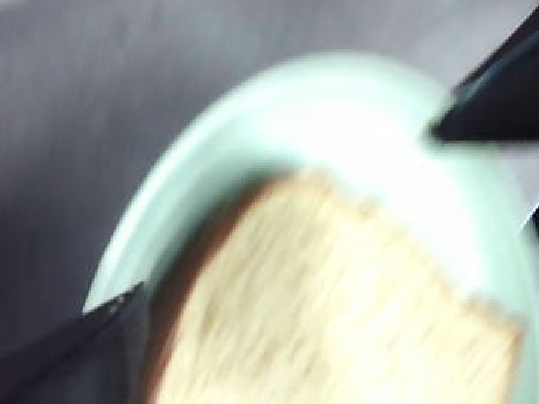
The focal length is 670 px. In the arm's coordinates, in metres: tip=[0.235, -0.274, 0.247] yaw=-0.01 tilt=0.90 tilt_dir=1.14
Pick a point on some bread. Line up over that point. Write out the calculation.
Bread: at (331, 391)
Where the gripper would land: (281, 364)
Error right in the image ≈ 0.013 m
Error up in the image ≈ -0.005 m
Image right, in the arm's axes = (cos(yaw), sin(yaw)) = (cos(-0.01), sin(-0.01)) = (1.000, -0.010)
Image up, in the arm's axes = (-sin(yaw), cos(yaw)) = (0.010, 1.000)
Move = error right × image right + error up × image up = 0.013 × (1.000, -0.010) + (-0.005) × (0.010, 1.000) = (0.013, -0.005) m
Goal = tip + move = (0.235, -0.274) + (0.013, -0.005) = (0.248, -0.279) m
Distance to move = √(0.013² + (-0.005)²) = 0.014 m
Already lined up (within 0.02 m)? 0.014 < 0.02, so yes
